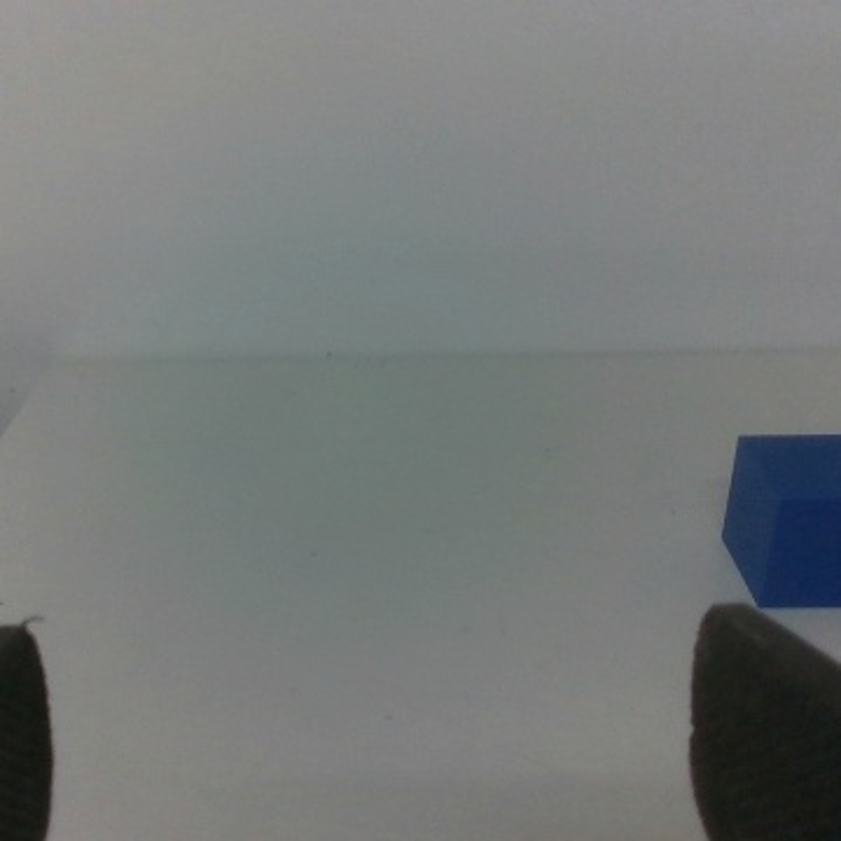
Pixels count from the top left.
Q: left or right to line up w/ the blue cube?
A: Right
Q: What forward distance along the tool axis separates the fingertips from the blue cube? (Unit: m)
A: 0.253 m
